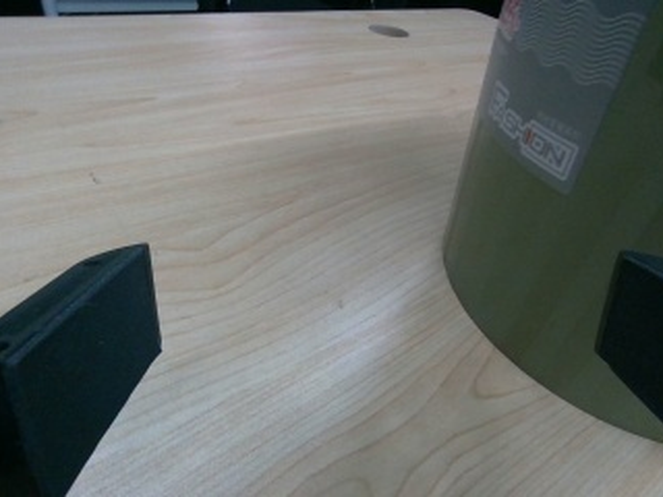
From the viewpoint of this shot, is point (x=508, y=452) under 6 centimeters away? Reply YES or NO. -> NO
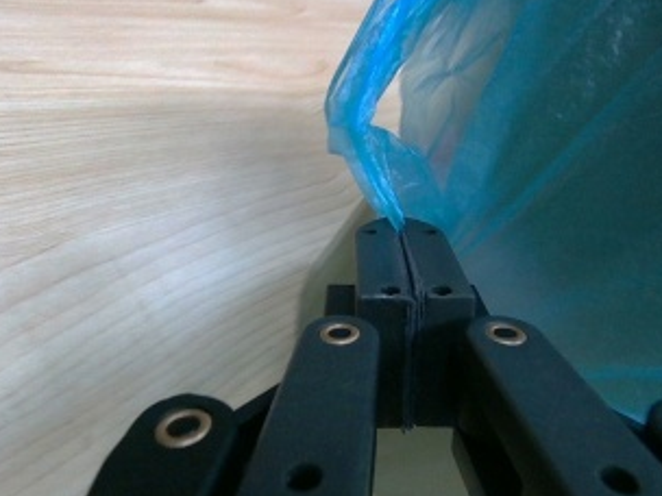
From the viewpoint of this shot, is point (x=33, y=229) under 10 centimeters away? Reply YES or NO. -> NO
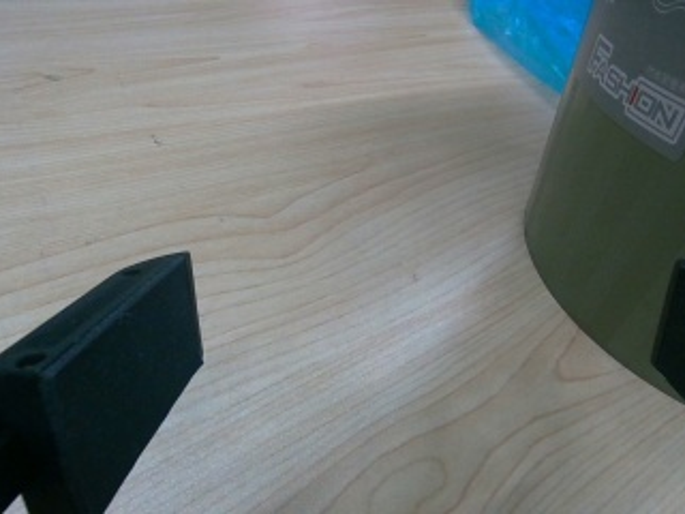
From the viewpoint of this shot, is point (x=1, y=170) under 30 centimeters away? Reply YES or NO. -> YES
